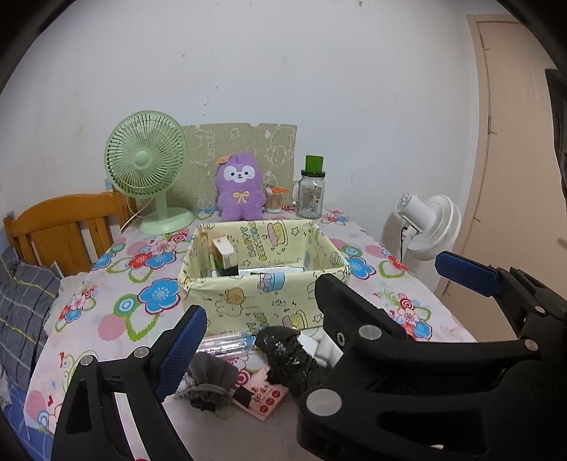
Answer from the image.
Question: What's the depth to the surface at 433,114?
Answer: 695 millimeters.

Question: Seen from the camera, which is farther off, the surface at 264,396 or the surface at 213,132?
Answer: The surface at 213,132.

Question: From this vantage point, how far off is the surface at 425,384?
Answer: 42 millimeters.

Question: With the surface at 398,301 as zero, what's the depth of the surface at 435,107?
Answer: 345 millimeters.

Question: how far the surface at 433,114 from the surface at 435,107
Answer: 43 millimeters.

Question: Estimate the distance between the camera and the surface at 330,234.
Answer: 560 millimeters.

